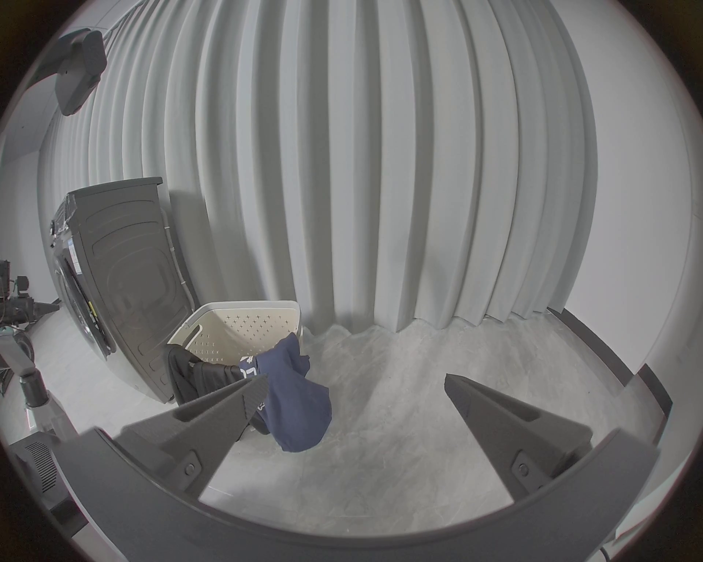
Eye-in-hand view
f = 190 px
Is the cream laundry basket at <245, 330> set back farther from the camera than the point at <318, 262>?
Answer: no
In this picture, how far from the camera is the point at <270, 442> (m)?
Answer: 0.467 m
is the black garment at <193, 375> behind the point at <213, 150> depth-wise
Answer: no
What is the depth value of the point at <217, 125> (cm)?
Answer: 53.4 cm
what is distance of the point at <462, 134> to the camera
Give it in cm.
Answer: 55.4 cm
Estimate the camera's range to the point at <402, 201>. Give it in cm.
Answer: 67.9 cm
